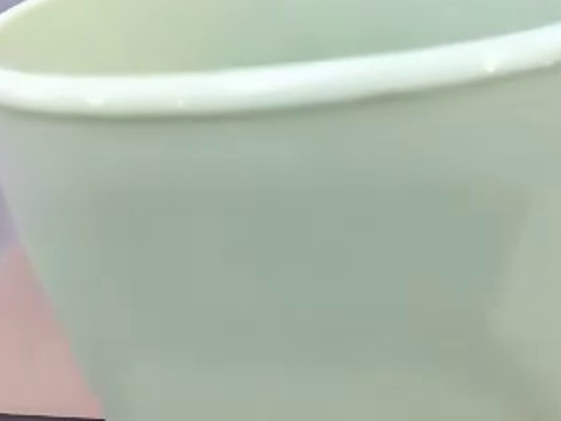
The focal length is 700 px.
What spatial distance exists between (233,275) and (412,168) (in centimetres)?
1.7

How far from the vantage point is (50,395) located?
0.46 metres

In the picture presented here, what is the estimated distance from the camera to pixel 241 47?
0.395 ft

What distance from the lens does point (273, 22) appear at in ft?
0.39

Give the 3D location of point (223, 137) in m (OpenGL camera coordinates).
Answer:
(-0.004, 0.005, -0.051)

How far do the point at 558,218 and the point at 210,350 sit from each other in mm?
34

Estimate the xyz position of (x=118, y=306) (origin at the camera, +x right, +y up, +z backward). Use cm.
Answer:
(-1.5, -0.9, -6.5)

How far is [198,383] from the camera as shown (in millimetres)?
66

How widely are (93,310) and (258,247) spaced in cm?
2.2

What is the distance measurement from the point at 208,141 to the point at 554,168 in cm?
2.8

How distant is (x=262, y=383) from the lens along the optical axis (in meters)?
0.06

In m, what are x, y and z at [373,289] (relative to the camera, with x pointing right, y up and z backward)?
(0.008, -0.007, -0.057)

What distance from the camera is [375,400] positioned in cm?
6.4

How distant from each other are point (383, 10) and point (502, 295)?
0.07 meters

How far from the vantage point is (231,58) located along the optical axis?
0.12 meters

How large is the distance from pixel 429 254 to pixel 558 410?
0.04m

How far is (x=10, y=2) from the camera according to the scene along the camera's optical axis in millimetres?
3983

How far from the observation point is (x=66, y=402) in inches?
17.77
